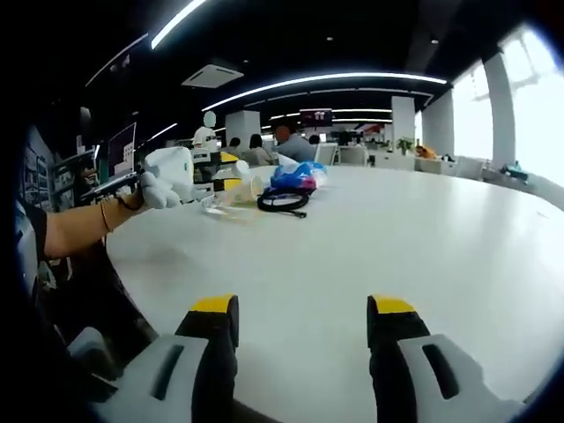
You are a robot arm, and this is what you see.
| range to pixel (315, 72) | 10.9 feet |
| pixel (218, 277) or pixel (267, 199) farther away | pixel (267, 199) |
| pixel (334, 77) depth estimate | 12.6 feet |
